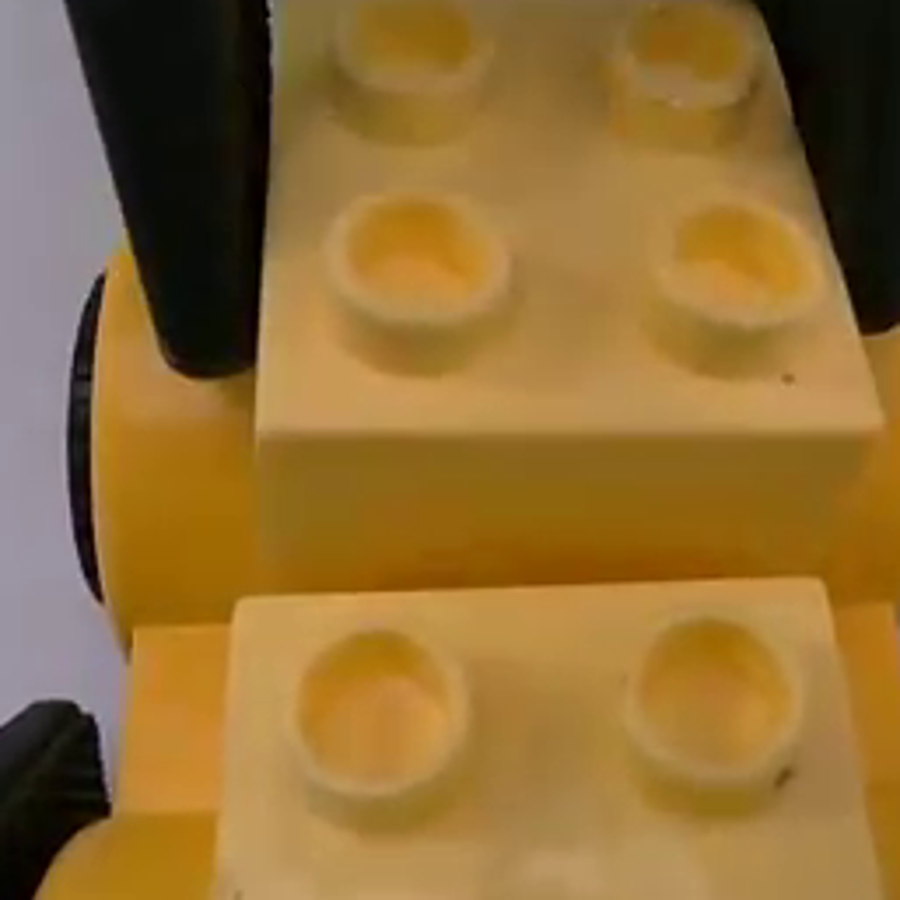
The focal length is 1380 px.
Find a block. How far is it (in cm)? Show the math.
Location: (544, 842)
Edges: (218, 838), (870, 838)
Span in pixels = 870 - 218 = 652 px
True span ~ 3.2 cm
Distance = focal length * true span / span in pixels = 1380 * 3.2 / 652 = 6.8 cm
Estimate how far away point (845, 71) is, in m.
0.076
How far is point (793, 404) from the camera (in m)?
0.073
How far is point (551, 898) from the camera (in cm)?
6.5
